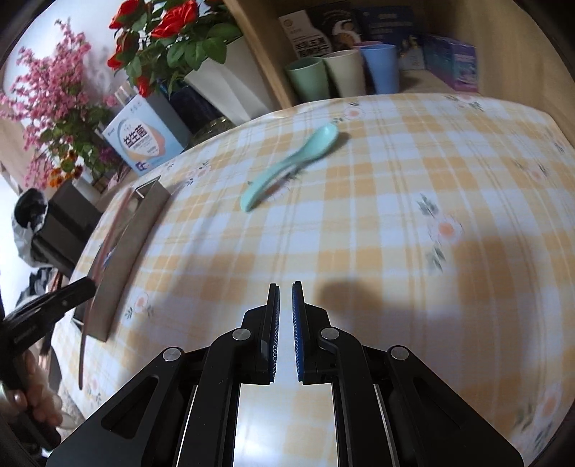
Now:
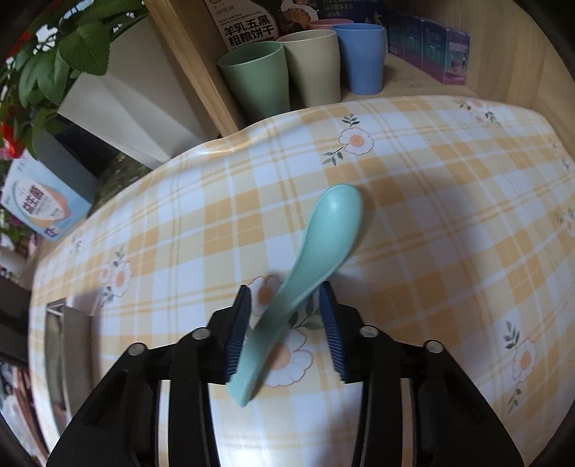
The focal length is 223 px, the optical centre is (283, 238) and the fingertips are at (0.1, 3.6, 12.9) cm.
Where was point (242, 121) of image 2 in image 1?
[296, 102]
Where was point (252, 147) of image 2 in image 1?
[295, 115]
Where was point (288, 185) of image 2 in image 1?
[308, 131]
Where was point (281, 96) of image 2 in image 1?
[321, 90]
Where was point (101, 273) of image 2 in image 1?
[188, 173]
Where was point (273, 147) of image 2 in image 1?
[306, 115]
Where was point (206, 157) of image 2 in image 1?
[271, 120]
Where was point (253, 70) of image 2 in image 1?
[302, 73]
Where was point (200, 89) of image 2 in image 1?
[272, 81]
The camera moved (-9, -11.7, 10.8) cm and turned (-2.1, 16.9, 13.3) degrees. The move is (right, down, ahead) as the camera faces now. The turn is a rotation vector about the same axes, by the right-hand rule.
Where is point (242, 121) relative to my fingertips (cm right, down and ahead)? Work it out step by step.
Same point in image 1: (296, 102)
Lens distortion: large, but it mostly cancels out here
With the camera's turn undone = (296, 102) rotated by (2.1, -16.9, -13.3) degrees = (194, 92)
Shift in x = 194 - 242 = -48 px
Pixels from centre = 194 - 283 = -89 px
Depth = (focal length × move right - pixels from centre × move ahead) / shift = (223 × (-9) - (-89) × 10.8) / (-48) = (-2007 - (-961.2)) / (-48) = -1045.8 / (-48) = 21.8 cm
Right of the camera ≈ -4.5 cm
Down from the camera ≈ -12.9 cm
From the fingertips = (right, down, depth) - fingertips = (-4.5, -12.9, 21.8) - (0.1, 3.6, 12.9) = (-4.6, -16.5, 8.9) cm
Would the fingertips close on that exact spot? no
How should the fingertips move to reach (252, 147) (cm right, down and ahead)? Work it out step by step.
Same point in image 1: (295, 115)
Lens distortion: large, but it mostly cancels out here
With the camera's turn undone = (295, 115) rotated by (2.1, -16.9, -13.3) degrees = (196, 106)
Shift in x = 196 - 252 = -56 px
Pixels from centre = 196 - 283 = -87 px
Depth = (focal length × move right - pixels from centre × move ahead) / shift = (223 × (-9) - (-87) × 10.8) / (-56) = (-2007 - (-939.6)) / (-56) = -1067.4 / (-56) = 19.1 cm
Right of the camera ≈ -2.9 cm
Down from the camera ≈ -8.3 cm
From the fingertips = (right, down, depth) - fingertips = (-2.9, -8.3, 19.1) - (0.1, 3.6, 12.9) = (-3.0, -11.9, 6.2) cm
Would the fingertips close on that exact spot? no
